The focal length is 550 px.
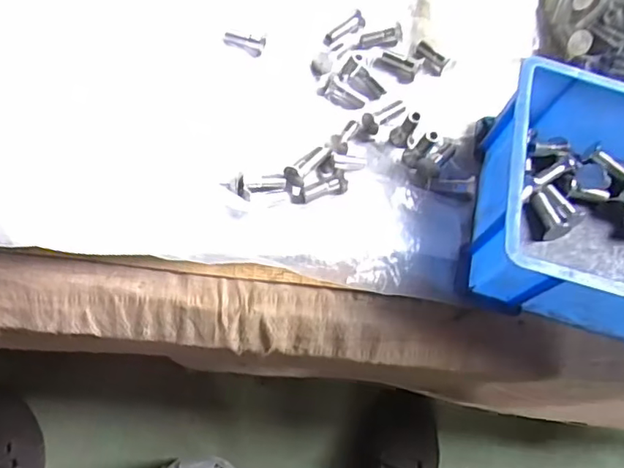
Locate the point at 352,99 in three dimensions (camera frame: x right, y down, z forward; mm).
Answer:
(31, -110, 466)

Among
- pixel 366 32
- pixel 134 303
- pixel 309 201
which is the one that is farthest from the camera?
pixel 366 32

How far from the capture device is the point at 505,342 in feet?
1.424

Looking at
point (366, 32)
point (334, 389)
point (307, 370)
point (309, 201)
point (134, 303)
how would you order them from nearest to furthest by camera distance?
point (134, 303) < point (309, 201) < point (366, 32) < point (307, 370) < point (334, 389)

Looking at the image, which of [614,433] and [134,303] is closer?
[134,303]

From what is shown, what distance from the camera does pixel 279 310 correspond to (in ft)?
1.307

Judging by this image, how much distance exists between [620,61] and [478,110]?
113 millimetres

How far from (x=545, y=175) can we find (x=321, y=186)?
176 millimetres

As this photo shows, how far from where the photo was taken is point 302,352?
1.366 ft

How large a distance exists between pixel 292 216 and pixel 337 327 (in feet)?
0.288

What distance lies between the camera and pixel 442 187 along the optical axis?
446 millimetres

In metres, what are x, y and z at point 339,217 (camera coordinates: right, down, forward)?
(0.018, -0.012, 0.409)

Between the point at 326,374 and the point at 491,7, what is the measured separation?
384 millimetres

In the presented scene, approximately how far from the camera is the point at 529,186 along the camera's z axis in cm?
44.6

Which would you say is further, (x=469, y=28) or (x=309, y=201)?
(x=469, y=28)

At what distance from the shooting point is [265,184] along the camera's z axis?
0.406 m

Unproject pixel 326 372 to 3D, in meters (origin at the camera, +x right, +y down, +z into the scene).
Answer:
(0.014, 0.149, 0.598)

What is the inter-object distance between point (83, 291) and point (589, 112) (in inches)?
15.41

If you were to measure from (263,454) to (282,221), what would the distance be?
36.0 centimetres

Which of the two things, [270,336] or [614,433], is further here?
[614,433]

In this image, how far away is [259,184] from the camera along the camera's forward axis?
15.89 inches

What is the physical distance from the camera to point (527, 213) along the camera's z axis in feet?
1.463

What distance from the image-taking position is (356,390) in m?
0.667
